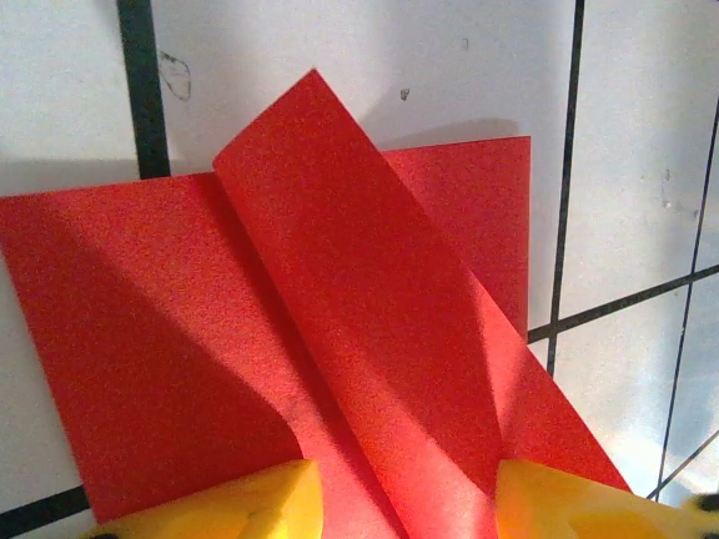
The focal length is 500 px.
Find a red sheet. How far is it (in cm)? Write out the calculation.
Position in the image: (187, 383)
Endpoints: (95, 511), (452, 252)
Apparent span = sqrt((452 - 95)^2 + (511 - 252)^2) = 441 px
Actual span: about 6.6 cm
Distance = focal length * actual span / apparent span = 500 * 6.6 / 441 = 7.5 cm
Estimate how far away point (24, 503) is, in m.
0.06
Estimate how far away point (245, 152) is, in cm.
7.0
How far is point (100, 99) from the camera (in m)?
0.06
